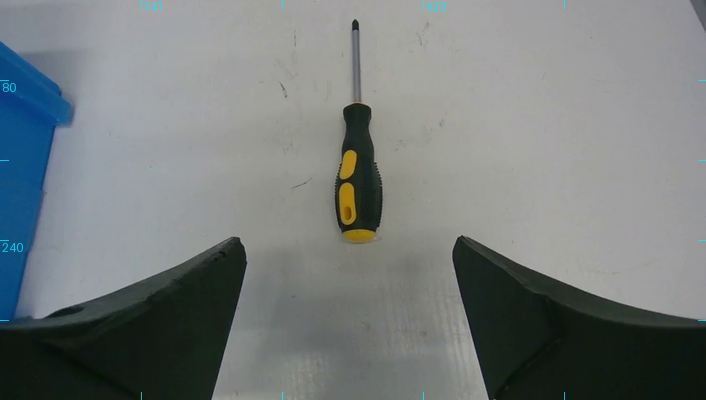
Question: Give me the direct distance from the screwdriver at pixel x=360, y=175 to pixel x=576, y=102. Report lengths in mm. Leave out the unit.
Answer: 154

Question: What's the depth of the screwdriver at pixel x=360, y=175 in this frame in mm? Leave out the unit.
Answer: 195

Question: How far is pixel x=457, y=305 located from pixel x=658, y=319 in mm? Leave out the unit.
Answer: 133

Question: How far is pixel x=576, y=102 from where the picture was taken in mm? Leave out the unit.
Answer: 230

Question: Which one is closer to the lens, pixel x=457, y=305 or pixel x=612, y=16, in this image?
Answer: pixel x=457, y=305

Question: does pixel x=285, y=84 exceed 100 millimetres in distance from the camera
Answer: yes

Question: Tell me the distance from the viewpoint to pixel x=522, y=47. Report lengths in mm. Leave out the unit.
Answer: 244

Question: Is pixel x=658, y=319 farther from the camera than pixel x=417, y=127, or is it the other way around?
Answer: pixel x=417, y=127

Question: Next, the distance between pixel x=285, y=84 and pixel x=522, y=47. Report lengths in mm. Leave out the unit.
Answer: 163

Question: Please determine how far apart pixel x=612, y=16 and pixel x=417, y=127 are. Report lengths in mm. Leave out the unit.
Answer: 165

